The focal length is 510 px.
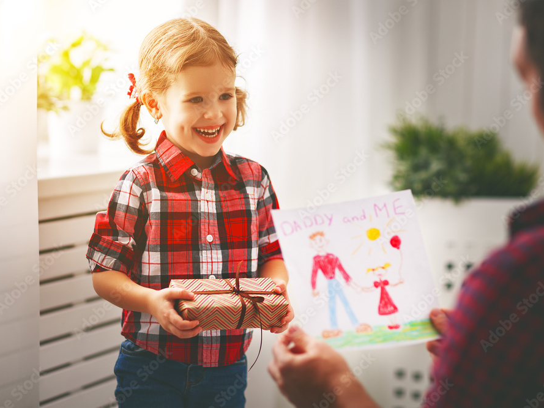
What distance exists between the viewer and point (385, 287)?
1000mm

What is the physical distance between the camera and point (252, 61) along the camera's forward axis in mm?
1412

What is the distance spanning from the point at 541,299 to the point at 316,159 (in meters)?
1.11

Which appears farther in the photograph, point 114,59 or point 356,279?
point 114,59

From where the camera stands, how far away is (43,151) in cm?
155

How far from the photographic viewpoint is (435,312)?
922 millimetres

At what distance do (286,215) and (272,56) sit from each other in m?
0.62

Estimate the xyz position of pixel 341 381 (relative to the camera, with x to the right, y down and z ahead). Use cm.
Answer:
(10, 25, 71)

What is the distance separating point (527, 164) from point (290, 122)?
85cm

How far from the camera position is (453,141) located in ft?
5.33

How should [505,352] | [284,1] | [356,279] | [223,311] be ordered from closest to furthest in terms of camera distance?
[505,352] < [223,311] < [356,279] < [284,1]

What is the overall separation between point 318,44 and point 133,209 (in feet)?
2.81

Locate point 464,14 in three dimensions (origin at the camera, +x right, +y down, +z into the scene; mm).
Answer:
(700, -689, 1863)

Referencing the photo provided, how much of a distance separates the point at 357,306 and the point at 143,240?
1.40ft

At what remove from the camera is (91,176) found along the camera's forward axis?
4.17ft

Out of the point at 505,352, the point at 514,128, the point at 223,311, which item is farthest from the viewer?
the point at 514,128

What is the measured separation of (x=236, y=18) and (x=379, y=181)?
73cm

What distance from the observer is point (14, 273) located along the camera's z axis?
40.1 inches

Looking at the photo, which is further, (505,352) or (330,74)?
(330,74)

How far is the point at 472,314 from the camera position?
471 millimetres

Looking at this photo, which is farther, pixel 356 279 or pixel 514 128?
pixel 514 128

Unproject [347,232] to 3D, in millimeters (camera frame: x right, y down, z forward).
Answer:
(151, 57, 1025)

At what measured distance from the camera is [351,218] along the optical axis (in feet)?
3.36
